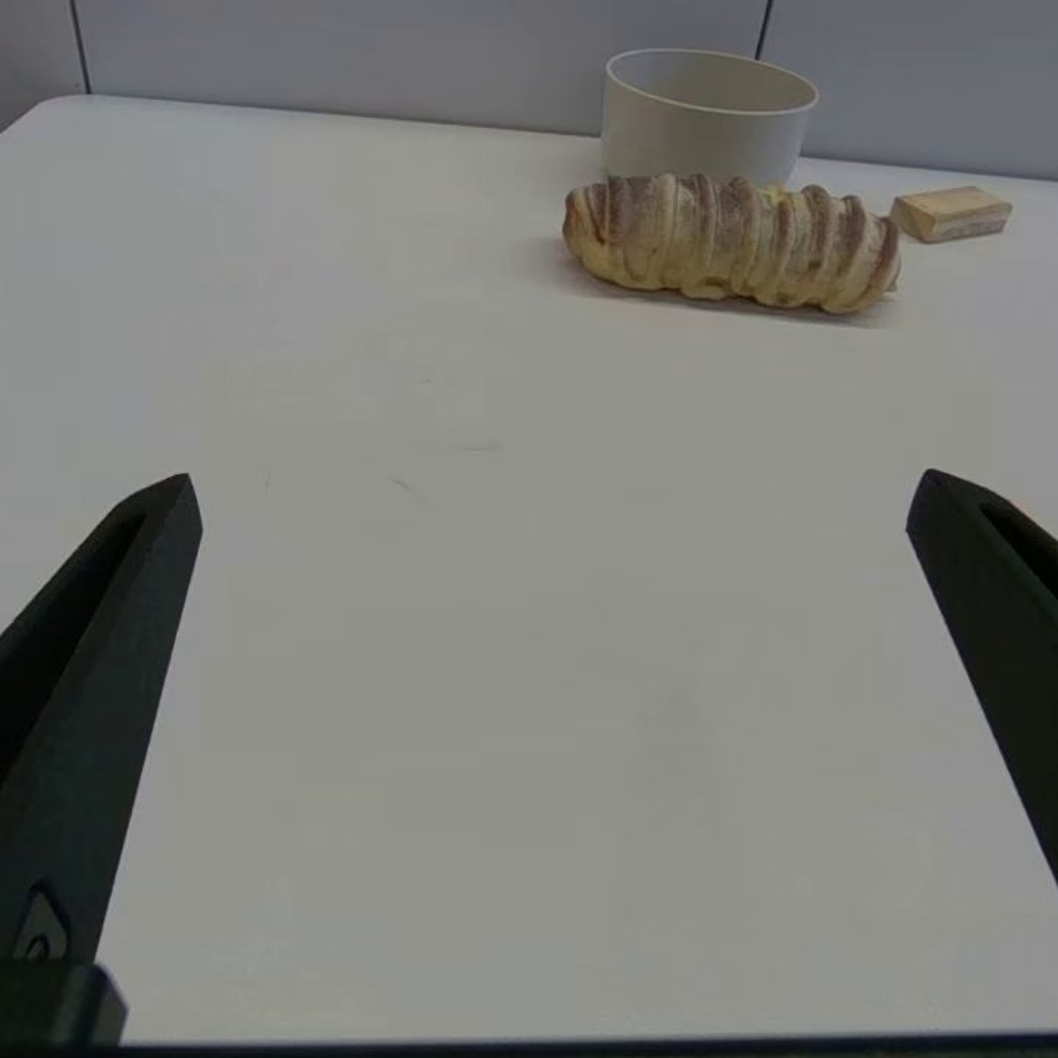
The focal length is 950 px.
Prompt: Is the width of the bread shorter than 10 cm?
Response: Yes

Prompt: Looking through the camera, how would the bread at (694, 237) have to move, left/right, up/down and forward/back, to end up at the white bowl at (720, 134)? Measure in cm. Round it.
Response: 2 cm right; 7 cm up; 5 cm forward

